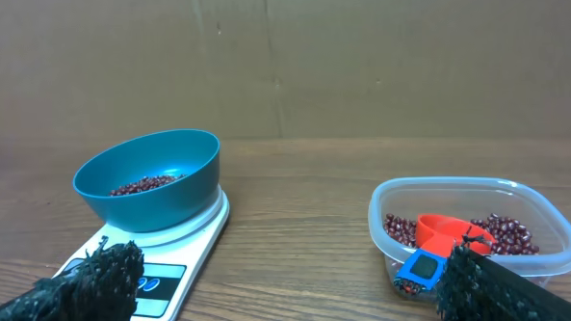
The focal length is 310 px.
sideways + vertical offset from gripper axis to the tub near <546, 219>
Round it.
22 centimetres to the right, 10 centimetres down

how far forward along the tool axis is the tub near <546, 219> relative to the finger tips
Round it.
15 centimetres

